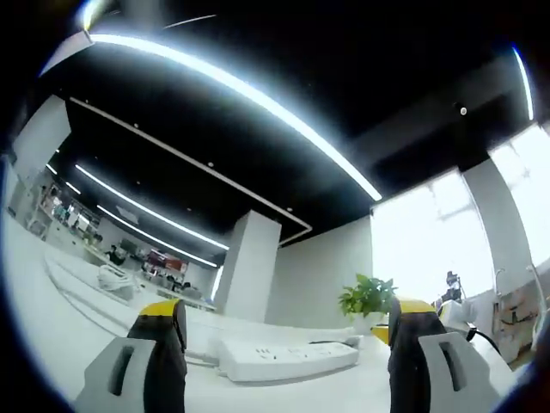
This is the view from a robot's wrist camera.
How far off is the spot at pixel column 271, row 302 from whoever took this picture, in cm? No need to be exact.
It's roughly 323 cm from the lens.

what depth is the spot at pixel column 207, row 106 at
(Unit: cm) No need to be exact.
That's 177 cm.

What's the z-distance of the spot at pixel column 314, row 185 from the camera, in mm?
I'd estimate 2555 mm.

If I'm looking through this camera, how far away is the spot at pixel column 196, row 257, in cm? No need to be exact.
I'd say 446 cm.

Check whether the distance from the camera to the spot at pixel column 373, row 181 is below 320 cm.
Yes.

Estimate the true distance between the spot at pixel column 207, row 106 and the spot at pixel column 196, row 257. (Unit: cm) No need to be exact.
Just about 392 cm.

